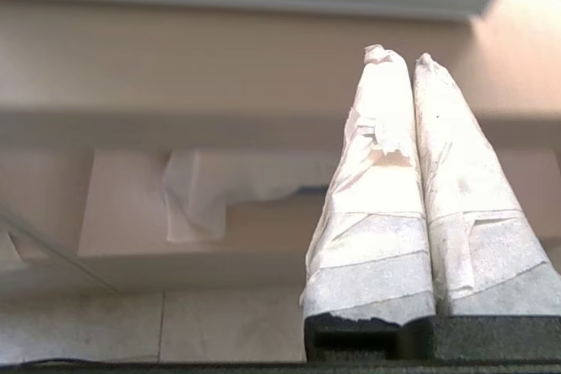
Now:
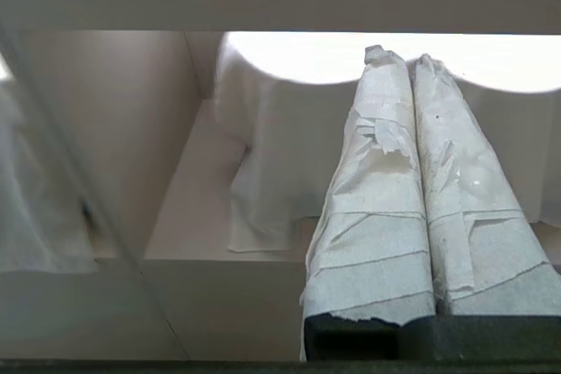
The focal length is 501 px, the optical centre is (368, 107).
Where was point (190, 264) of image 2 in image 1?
[128, 257]
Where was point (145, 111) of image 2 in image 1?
hidden
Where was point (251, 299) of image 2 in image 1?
[187, 268]
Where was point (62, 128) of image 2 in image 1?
out of view
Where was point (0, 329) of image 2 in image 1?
out of view
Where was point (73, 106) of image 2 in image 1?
out of view
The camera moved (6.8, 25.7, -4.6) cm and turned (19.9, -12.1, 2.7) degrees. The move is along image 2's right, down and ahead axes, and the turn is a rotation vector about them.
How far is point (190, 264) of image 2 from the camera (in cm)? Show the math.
Match in image 1: (128, 257)
Lens distortion: small
Without the rotation = (128, 257) rotated by (-19.9, 12.1, -2.7) degrees = (230, 467)
Parallax in y = 467 - 264 = 203 px
Pixels from centre = 467 - 107 = 360 px
Depth = (focal length * move down - pixels from centre * move ahead) / parallax = (501 * 25.7 - 360 * (-4.6)) / 203 = (12875.7 - (-1656)) / 203 = 14531.7 / 203 = 71.6 cm
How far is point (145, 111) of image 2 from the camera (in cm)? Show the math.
Match in image 1: hidden, so can't triangulate
Depth: about 71.2 cm
